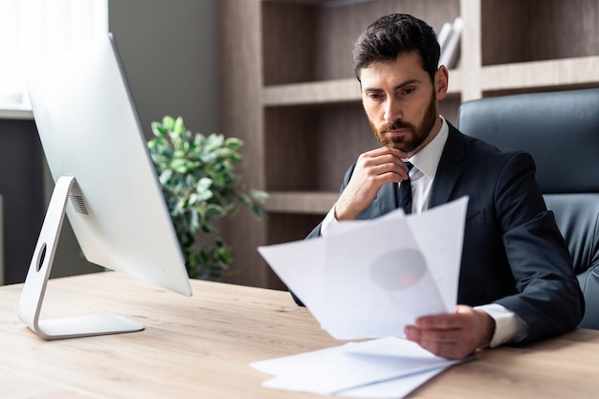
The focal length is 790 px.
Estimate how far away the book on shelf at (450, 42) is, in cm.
325.6
